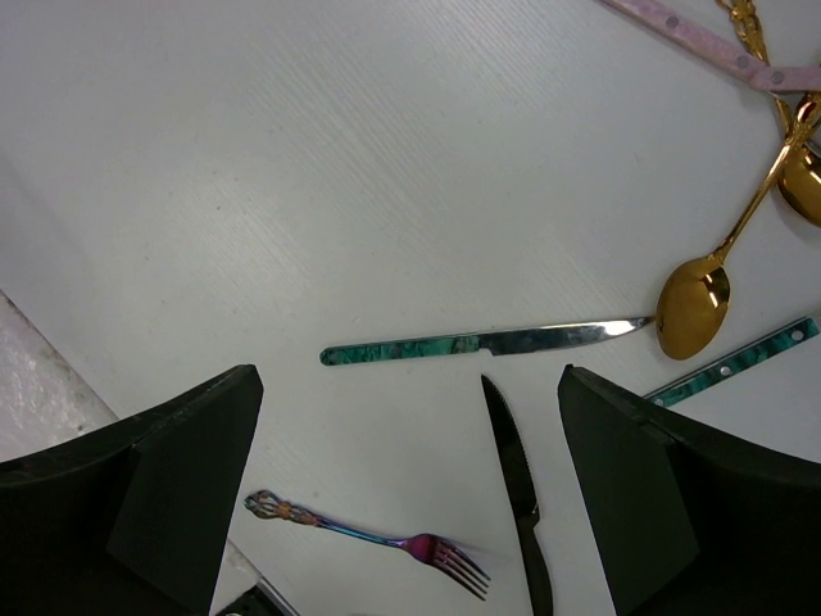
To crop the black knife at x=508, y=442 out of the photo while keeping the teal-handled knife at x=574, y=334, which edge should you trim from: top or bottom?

Bottom

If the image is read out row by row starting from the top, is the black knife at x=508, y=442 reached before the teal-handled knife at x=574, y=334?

No

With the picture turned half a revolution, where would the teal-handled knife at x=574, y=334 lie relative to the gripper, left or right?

Left

